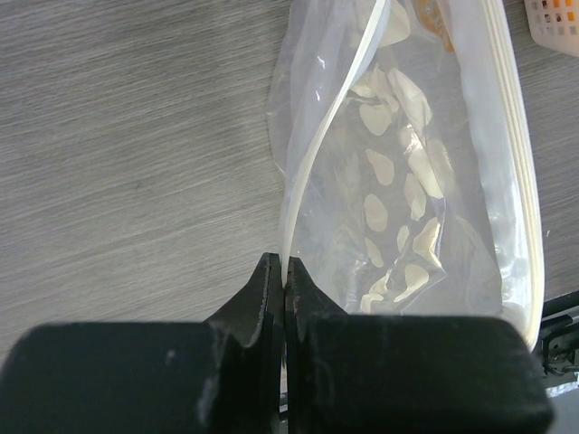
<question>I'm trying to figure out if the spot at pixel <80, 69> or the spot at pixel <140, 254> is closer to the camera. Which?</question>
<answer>spot at pixel <80, 69></answer>
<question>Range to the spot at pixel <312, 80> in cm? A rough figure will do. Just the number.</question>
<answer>28</answer>
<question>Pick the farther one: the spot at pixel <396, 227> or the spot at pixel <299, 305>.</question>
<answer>spot at pixel <396, 227></answer>
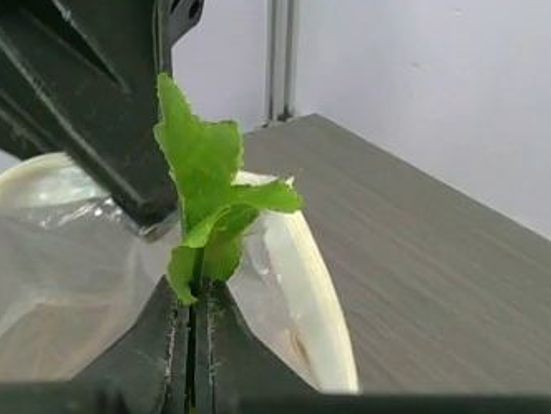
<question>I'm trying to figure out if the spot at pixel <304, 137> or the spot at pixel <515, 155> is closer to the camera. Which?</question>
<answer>spot at pixel <515, 155></answer>
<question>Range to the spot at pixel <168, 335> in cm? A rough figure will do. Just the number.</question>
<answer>11</answer>
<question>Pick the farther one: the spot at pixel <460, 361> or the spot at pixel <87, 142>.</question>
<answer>spot at pixel <460, 361></answer>
